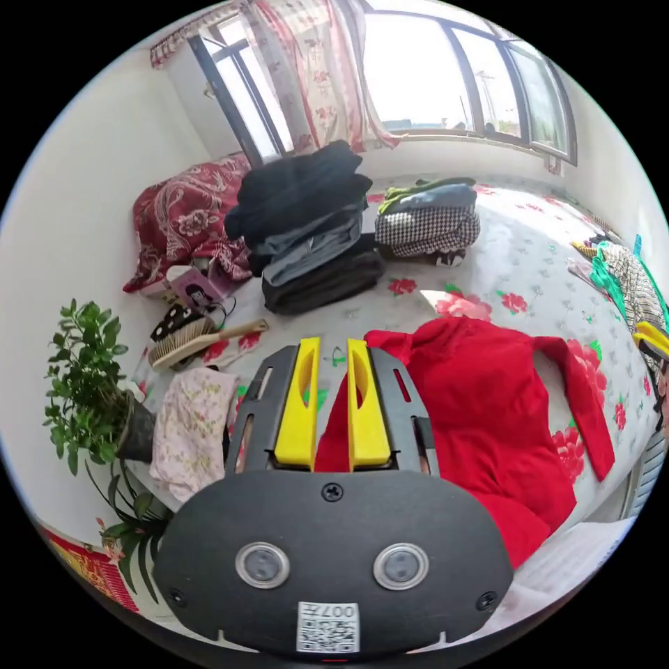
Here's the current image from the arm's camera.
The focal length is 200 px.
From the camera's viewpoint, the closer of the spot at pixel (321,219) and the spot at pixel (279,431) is the spot at pixel (279,431).
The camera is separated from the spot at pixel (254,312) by 65 cm.
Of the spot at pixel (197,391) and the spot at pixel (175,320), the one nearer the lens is the spot at pixel (197,391).
